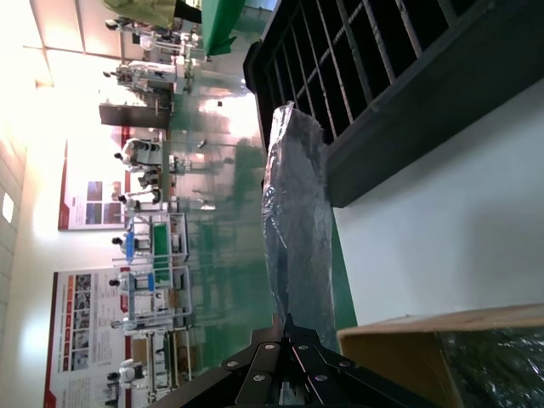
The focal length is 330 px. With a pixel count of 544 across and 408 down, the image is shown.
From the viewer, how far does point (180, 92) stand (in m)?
6.03

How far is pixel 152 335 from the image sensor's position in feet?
18.65

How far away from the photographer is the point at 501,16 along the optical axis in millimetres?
255

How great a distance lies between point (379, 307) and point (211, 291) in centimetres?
457.0

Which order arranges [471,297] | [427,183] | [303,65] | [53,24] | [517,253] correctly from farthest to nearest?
[53,24] → [303,65] → [427,183] → [471,297] → [517,253]

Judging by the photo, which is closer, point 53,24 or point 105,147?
point 53,24

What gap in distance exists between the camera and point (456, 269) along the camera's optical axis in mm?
419

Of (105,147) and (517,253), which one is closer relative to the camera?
(517,253)

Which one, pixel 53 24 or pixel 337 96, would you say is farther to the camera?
pixel 53 24

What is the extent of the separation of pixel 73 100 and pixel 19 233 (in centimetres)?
282.3

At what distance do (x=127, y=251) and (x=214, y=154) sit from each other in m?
2.68

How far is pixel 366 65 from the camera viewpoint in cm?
40.3

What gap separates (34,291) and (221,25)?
20.912 feet

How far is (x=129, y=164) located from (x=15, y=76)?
3.45 metres

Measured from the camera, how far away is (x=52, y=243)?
6.18m

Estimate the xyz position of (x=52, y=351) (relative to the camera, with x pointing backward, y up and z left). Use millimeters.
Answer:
(-5765, -2608, 3800)

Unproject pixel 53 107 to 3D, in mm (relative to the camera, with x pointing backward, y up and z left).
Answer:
(-6685, 1919, 4368)

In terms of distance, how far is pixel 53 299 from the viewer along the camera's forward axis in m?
5.96

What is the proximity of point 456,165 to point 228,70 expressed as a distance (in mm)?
4012

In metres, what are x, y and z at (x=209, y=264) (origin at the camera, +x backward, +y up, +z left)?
(-4.939, -0.924, 0.889)

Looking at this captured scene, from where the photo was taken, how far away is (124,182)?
677.9cm

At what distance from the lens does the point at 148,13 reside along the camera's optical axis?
369.8 cm

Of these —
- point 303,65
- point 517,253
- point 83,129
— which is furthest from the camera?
point 83,129
